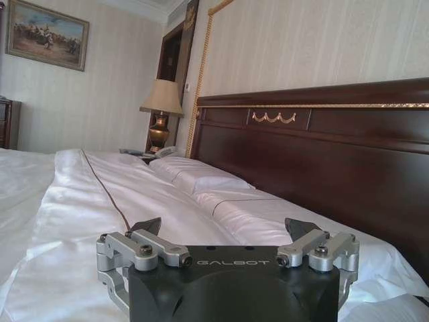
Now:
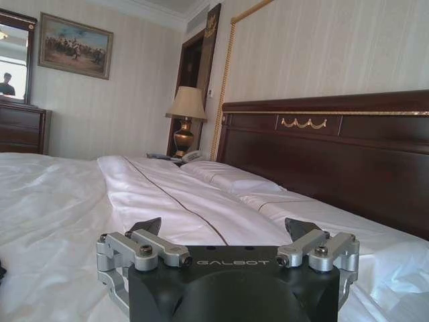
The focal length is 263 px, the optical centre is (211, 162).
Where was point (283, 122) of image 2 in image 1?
[254, 116]
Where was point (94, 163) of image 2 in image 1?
[50, 156]
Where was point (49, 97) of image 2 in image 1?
[19, 88]
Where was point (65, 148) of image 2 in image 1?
[35, 142]
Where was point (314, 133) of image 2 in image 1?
[283, 128]
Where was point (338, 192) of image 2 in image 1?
[306, 191]
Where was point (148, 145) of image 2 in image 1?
[126, 141]
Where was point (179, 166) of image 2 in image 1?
[147, 161]
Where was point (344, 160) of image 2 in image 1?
[312, 156]
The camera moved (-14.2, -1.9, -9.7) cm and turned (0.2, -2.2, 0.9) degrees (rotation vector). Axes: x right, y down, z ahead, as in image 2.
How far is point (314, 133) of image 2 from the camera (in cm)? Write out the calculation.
In image 1: (283, 128)
Lens distortion: small
With the camera's turn undone = (283, 128) rotated by (-0.2, 2.2, -0.9) degrees = (293, 127)
Disparity in x = 293 - 314 = -21 px
Pixels from centre = 293 - 211 = 82 px
Depth = (focal length * move right - pixels from centre * move ahead) / disparity = (263 * (-14.2) - 82 * (-9.7)) / (-21) = (-3734.6 - (-795.4)) / (-21) = -2939.2 / (-21) = 140.0 cm
